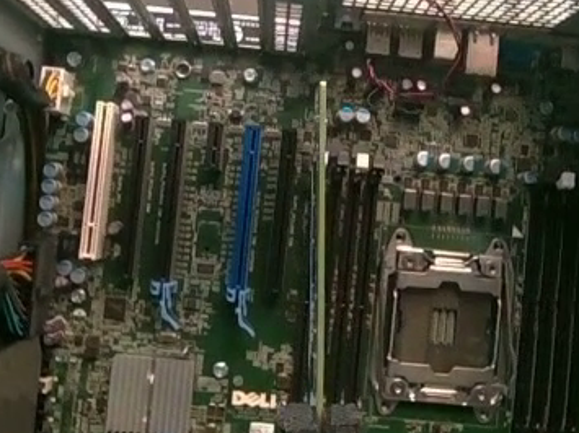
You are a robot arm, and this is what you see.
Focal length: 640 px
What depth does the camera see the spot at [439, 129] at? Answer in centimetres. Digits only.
36.6
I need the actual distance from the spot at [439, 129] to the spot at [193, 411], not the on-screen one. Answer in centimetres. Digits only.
21.1
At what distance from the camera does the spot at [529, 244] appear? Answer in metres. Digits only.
0.367
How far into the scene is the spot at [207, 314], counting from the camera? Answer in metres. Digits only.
0.362
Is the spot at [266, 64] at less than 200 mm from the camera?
No.
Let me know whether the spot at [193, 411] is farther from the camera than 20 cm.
Yes.
